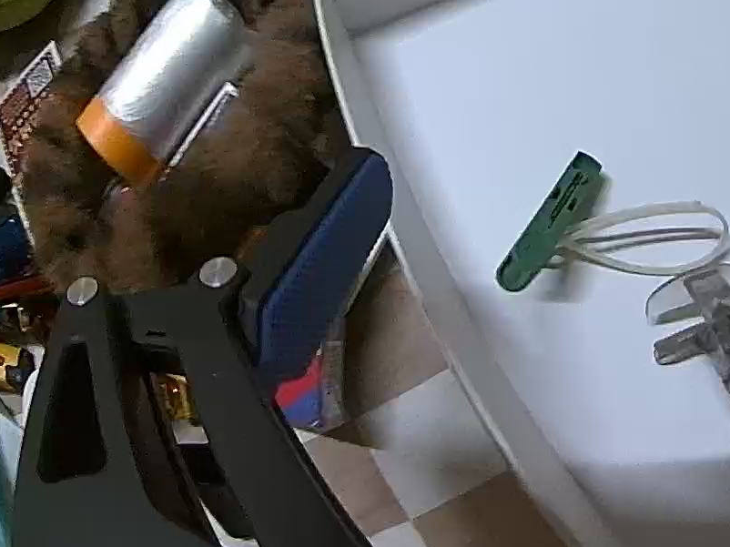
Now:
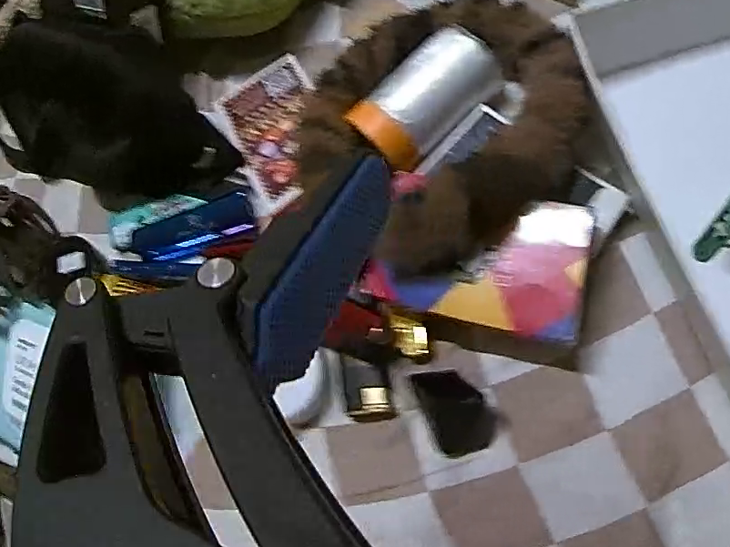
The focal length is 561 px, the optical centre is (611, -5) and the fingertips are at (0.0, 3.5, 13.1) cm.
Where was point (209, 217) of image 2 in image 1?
out of view
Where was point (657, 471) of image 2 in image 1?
out of view
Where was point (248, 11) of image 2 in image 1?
out of view
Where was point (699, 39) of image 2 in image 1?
out of view
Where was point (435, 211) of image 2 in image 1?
[125, 254]
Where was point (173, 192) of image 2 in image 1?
out of view
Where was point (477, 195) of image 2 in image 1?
[170, 229]
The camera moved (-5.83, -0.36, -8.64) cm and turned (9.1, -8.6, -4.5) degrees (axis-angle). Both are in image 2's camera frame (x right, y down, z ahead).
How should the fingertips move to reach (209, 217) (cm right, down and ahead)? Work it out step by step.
In image 1: out of view, so can't triangulate
Depth by eye ≈ 21.0 cm
Right of the camera ≈ -20.1 cm
Down from the camera ≈ 11.0 cm
From the fingertips = (right, down, depth) − fingertips = (-20.1, 11.0, 21.0) − (0.0, 3.5, 13.1) = (-20.1, 7.5, 7.9) cm
If I closed now, would that point be between the fingertips? no
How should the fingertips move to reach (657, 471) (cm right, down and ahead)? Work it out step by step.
In image 1: out of view, so can't triangulate
Depth by eye ≈ 16.0 cm
Right of the camera ≈ 1.8 cm
Down from the camera ≈ 18.7 cm
From the fingertips = (right, down, depth) − fingertips = (1.8, 18.7, 16.0) − (0.0, 3.5, 13.1) = (1.8, 15.2, 2.9) cm
If I closed now, would that point be between the fingertips? no
